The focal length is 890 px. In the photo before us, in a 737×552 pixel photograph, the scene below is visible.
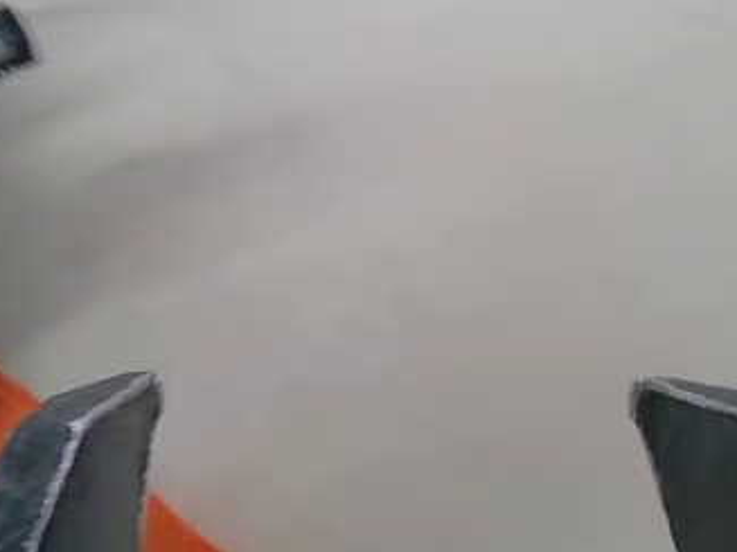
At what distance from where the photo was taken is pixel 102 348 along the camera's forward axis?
0.191 metres

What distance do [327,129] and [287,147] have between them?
0.012 metres

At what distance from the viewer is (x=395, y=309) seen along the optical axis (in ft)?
0.613

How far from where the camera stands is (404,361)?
0.582 ft

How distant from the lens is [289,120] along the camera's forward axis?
0.236 metres

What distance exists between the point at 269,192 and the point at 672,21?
4.74 inches

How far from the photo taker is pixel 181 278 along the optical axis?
0.202m

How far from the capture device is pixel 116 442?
8.5cm

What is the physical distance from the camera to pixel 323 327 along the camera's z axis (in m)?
0.186

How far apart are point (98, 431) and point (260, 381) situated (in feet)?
0.324

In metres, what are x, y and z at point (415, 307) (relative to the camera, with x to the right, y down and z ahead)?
(0.010, 0.007, 0.186)

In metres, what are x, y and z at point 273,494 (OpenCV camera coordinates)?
(-0.017, 0.040, 0.161)

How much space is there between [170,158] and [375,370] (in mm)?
90

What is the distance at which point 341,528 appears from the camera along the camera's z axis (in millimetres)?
155

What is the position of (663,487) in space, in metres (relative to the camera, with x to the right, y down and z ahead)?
(0.034, 0.024, 0.102)

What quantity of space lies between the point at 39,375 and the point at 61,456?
0.124m

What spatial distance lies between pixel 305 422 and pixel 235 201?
6.8 centimetres

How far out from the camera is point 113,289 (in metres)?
0.202
